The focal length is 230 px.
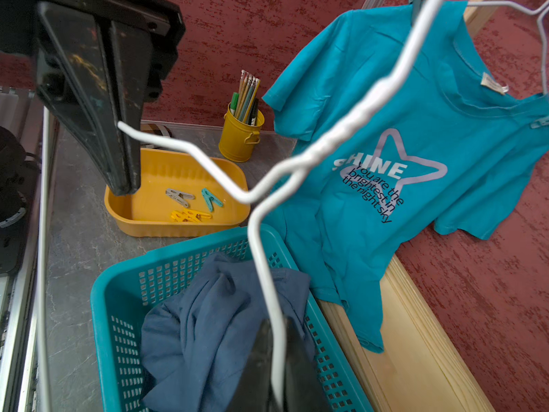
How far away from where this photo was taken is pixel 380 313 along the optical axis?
1.641 feet

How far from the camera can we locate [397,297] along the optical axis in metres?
0.556

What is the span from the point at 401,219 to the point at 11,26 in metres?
0.537

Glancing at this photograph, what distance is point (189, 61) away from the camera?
57.3 centimetres

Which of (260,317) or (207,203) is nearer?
(260,317)

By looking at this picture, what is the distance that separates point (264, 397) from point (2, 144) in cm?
42.9

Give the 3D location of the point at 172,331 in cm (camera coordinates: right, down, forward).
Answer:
(-13.5, 15.4, 30.8)

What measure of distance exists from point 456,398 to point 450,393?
0.014 m

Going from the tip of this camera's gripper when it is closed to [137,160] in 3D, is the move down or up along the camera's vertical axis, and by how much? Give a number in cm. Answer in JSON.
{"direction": "up", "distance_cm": 7.3}

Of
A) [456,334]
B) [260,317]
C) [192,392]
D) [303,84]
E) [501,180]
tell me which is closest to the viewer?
[192,392]

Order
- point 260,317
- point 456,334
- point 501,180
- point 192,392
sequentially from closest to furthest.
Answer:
point 192,392 < point 260,317 < point 501,180 < point 456,334

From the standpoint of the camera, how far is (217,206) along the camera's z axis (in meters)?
0.512

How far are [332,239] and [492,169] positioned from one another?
12.12 inches

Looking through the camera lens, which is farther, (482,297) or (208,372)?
(482,297)

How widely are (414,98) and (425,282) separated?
0.435 metres

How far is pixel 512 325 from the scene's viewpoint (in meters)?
0.445

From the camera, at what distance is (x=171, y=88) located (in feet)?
1.991

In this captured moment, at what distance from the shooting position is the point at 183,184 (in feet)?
1.678

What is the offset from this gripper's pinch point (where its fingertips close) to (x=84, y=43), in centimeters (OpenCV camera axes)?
(-9.0, -12.1, 1.1)

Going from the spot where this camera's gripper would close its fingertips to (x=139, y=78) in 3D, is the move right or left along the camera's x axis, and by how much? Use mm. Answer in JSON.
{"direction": "left", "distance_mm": 75}

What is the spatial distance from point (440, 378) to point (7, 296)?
2.458ft

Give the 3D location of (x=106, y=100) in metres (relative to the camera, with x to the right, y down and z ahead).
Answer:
(-0.085, -0.050, 0.116)

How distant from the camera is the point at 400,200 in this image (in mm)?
463

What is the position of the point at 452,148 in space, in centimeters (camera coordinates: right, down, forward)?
(29.4, -8.9, 38.0)

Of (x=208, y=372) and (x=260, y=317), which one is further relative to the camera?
(x=260, y=317)

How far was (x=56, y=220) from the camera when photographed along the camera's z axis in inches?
14.98

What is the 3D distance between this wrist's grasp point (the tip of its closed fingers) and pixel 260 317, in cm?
19.2
